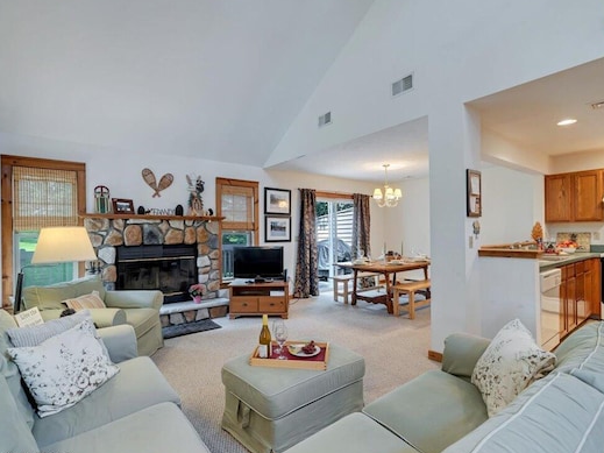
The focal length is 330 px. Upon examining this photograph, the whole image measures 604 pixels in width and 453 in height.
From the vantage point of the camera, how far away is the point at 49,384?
1573 millimetres

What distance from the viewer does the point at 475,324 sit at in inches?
126

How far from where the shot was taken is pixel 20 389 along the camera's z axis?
1.47m

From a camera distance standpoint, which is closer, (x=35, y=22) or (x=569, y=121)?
(x=35, y=22)

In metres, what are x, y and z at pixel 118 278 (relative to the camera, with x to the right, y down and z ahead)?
(-2.50, 0.71, 4.39)

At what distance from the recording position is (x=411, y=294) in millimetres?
4793

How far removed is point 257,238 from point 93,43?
361 cm

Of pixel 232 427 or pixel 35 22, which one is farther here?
pixel 35 22

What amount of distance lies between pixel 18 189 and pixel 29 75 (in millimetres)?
1379

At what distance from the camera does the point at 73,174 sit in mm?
4303

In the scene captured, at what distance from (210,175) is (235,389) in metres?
4.02

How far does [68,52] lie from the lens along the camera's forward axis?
3315 millimetres

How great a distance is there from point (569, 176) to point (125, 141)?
6523mm

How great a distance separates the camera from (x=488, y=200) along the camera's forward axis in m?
5.98

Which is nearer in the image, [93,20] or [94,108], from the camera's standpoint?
[93,20]

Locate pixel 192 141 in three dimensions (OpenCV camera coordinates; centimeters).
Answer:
(-165, -127, 491)

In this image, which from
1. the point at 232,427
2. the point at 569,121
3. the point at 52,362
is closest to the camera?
the point at 52,362

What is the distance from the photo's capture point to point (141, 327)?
3131 mm

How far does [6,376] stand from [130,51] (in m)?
3.31

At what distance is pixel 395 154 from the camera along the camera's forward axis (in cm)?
500

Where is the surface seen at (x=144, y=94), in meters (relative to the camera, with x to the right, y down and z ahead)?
(-1.92, -1.60, 4.00)

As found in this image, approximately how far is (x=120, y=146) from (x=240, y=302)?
279 centimetres

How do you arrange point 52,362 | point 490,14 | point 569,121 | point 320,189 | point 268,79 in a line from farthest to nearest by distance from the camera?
point 320,189 → point 268,79 → point 569,121 → point 490,14 → point 52,362
